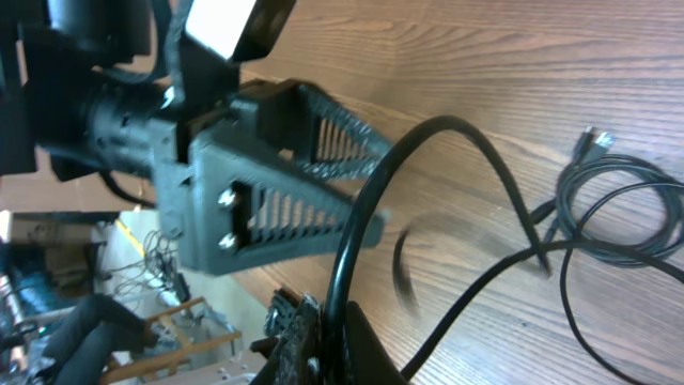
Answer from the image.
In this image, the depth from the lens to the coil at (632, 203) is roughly 34.3 centimetres.
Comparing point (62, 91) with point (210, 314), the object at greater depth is point (210, 314).
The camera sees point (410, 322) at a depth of 48.8 centimetres.
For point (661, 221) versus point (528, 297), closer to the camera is point (661, 221).
